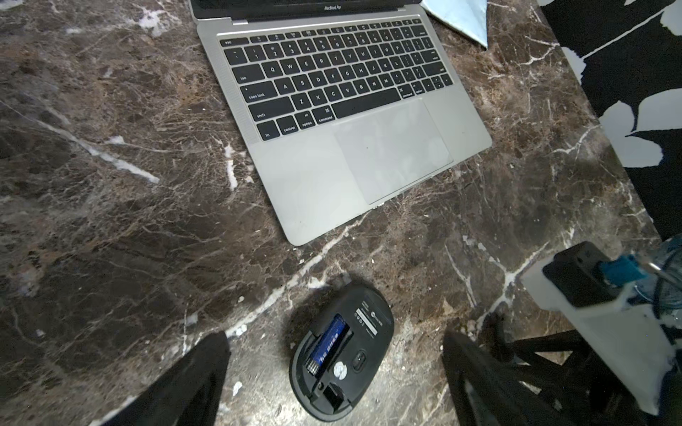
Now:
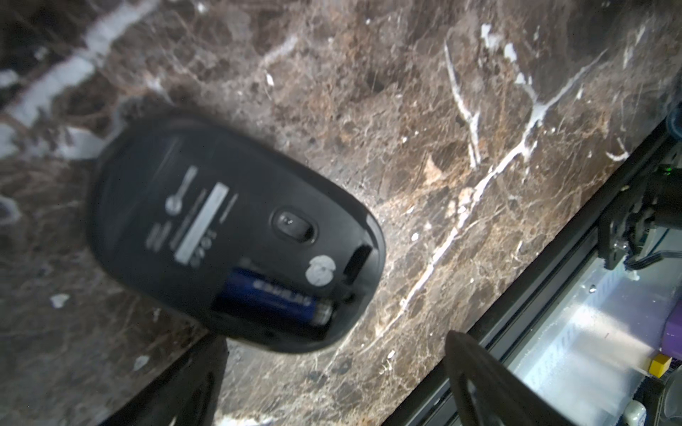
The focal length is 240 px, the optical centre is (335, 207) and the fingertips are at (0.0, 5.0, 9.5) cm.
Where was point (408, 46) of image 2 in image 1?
[427, 246]
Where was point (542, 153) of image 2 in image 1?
[521, 303]
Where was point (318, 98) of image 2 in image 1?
[390, 268]
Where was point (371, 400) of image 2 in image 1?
out of view
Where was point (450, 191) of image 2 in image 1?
[460, 320]
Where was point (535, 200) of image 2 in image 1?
[526, 336]
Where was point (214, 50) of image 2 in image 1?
[356, 251]
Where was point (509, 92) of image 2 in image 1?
[486, 266]
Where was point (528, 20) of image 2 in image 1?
[488, 231]
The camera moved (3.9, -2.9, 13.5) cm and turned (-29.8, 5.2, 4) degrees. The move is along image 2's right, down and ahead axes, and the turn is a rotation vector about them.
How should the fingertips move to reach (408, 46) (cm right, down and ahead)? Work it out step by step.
Same point in image 1: (427, 246)
Lens distortion: small, but non-square pixels can throw off triangulation
Depth by eye ≈ 11.5 cm
Right of the camera ≈ 3.5 cm
Down from the camera ≈ -7.2 cm
Offset = (right, down, depth) − fingertips = (3.5, -7.2, 11.5) − (0.0, 5.0, 9.5) = (3.5, -12.2, 2.0) cm
Between the fingers? no
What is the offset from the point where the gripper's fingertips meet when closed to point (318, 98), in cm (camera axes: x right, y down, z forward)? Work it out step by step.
Same point in image 1: (390, 268)
Lens distortion: small
Corrected for the turn = (390, 268) rotated by (29.8, -5.2, -4) degrees = (367, 137)
Parallax in x = 367 − 318 = 49 px
Pixels from centre = 367 − 335 = 32 px
Depth = (focal length × move right − pixels from centre × move ahead) / parallax = (240 × 3.9 − 32 × 13.5) / 49 = (936 − 432) / 49 = 504 / 49 = 10.3 cm
Right of the camera ≈ -0.7 cm
Down from the camera ≈ -4.4 cm
Offset = (right, down, depth) − fingertips = (-0.7, -4.4, 10.3) − (0.0, 5.0, 9.5) = (-0.7, -9.4, 0.8) cm
Between the fingers? no
